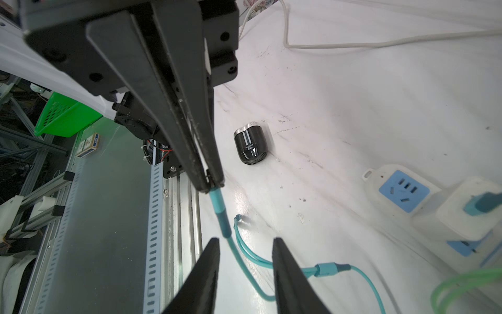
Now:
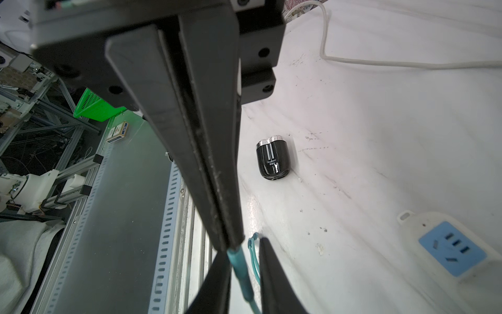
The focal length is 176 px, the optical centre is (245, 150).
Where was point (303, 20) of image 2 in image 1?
[266, 14]
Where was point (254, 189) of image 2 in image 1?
[236, 176]
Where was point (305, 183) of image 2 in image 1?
[282, 161]
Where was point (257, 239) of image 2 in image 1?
[244, 221]
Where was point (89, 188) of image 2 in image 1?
[62, 207]
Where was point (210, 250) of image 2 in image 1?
[200, 242]
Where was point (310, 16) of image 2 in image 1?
[272, 10]
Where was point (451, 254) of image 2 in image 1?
[404, 195]
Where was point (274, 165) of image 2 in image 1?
[252, 149]
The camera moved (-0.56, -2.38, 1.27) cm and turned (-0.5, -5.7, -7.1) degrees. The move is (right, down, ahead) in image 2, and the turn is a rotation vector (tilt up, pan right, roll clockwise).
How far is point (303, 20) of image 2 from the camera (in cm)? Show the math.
In image 1: (266, 14)
Lens distortion: small, but non-square pixels can throw off triangulation
Estimated depth ≈ 45.6 cm
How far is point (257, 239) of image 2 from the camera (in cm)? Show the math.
In image 1: (244, 221)
Lens distortion: small, but non-square pixels can throw off triangulation
Estimated depth ≈ 28.1 cm
